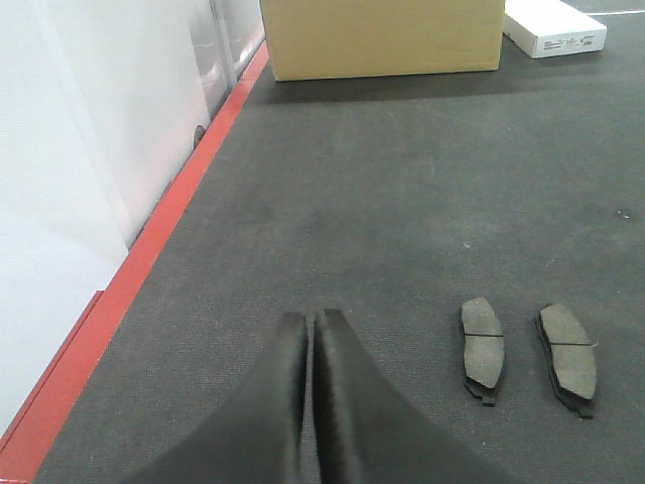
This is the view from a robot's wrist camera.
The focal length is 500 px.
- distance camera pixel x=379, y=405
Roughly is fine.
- 8 cm
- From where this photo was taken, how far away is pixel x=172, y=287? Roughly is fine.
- 55 cm
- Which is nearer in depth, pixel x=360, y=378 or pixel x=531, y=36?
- pixel x=360, y=378
